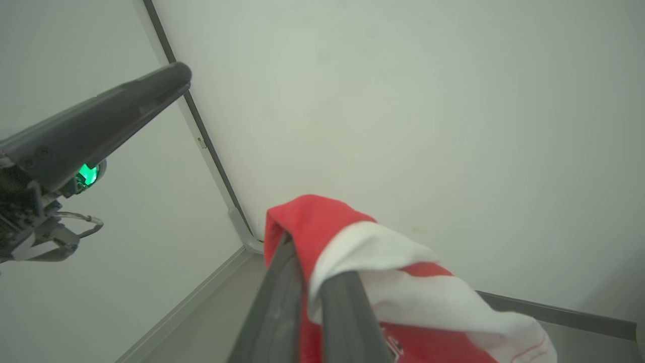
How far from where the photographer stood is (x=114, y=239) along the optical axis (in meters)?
0.618

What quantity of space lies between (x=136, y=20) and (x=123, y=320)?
2.627 ft

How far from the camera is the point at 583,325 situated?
1.481 feet

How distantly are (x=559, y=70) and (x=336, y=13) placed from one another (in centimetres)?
36.6

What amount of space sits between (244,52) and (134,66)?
297 millimetres

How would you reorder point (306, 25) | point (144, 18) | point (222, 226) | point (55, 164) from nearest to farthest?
point (55, 164), point (306, 25), point (144, 18), point (222, 226)

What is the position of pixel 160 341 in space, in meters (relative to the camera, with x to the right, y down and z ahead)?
(-0.494, 0.429, 0.726)

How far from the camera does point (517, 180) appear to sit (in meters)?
0.411

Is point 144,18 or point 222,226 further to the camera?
point 222,226

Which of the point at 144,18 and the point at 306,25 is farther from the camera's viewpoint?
the point at 144,18

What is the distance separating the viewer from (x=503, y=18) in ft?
1.060

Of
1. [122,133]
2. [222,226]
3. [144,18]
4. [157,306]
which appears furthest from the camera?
[222,226]

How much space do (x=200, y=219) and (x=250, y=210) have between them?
21.1cm

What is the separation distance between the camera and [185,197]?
29.53 inches

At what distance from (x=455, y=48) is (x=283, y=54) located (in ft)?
1.177

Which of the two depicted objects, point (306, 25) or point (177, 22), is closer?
point (306, 25)

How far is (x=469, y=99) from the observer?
0.395 m

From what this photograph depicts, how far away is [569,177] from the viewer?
0.366 metres

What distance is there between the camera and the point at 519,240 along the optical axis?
0.456m

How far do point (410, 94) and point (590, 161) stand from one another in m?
0.291

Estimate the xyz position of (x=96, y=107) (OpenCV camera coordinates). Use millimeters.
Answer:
(-99, -41, 103)

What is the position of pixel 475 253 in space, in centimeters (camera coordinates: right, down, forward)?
(33.0, 11.3, 52.0)

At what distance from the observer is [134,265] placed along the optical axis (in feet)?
2.159
